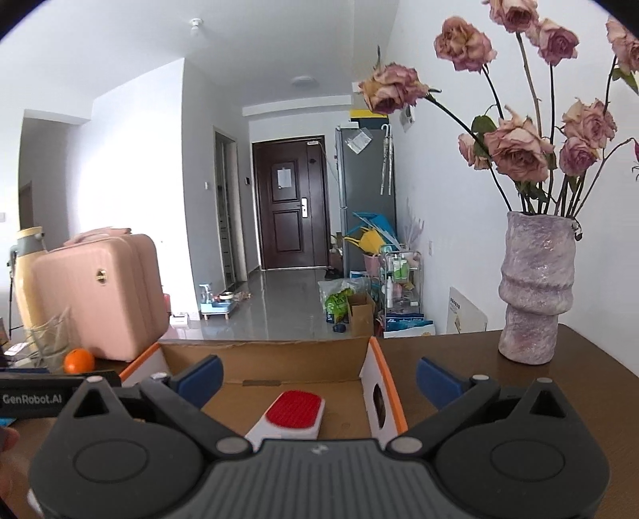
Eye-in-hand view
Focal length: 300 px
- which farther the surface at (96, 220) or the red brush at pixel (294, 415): the surface at (96, 220)
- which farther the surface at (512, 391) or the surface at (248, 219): the surface at (248, 219)
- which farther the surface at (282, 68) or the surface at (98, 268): the surface at (282, 68)
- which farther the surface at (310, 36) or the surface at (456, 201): the surface at (310, 36)
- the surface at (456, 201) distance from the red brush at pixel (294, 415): 131 centimetres
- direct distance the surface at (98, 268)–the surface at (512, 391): 57 centimetres
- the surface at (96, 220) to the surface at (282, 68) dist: 275 centimetres
